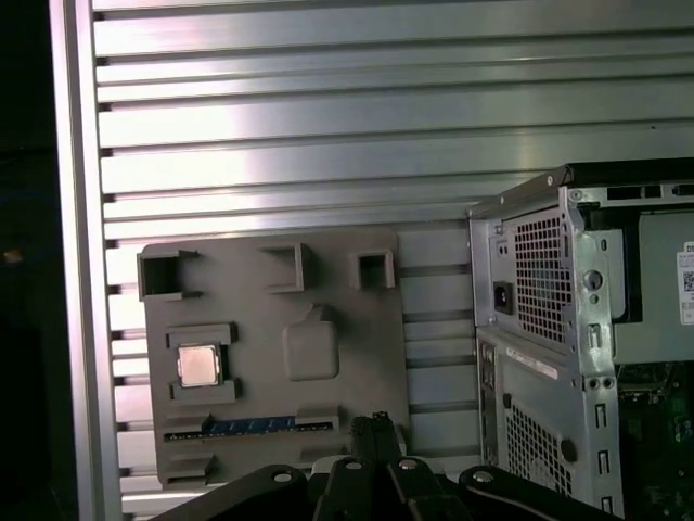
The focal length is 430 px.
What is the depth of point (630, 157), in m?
0.379
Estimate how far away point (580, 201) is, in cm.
20.9
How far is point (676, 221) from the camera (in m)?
0.218
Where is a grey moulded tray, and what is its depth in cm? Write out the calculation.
Pixel: (337, 282)
Endpoints: (151, 368), (403, 344)
Size in the image = √((403 − 151)² + (368 − 344)²) = 253 px
Actual size ≈ 21.8 cm
Distance from the camera = focal length × actual size ÷ size in the image = 430 × 21.8 ÷ 253 = 37.1 cm
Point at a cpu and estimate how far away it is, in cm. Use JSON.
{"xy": [197, 366], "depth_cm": 35.3}
